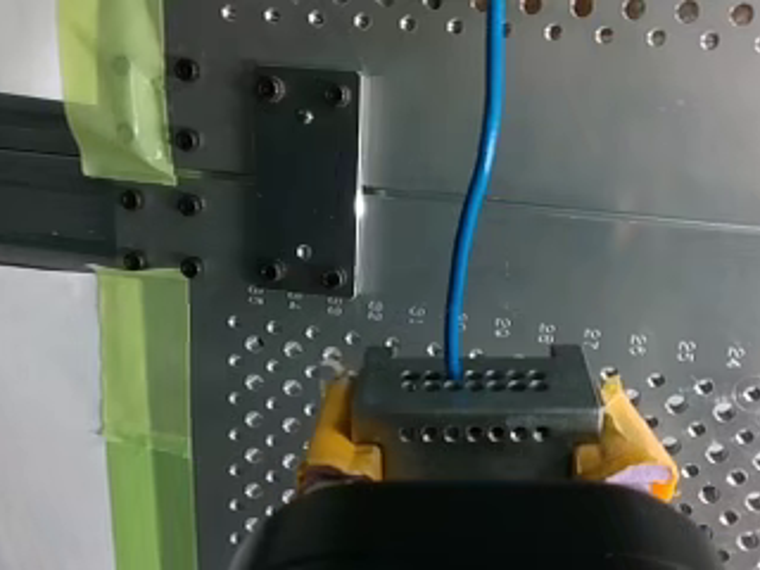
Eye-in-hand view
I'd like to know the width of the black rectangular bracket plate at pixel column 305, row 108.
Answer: 47 millimetres
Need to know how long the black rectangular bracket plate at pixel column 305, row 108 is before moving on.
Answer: 97 millimetres
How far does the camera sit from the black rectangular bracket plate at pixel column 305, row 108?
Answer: 310 millimetres
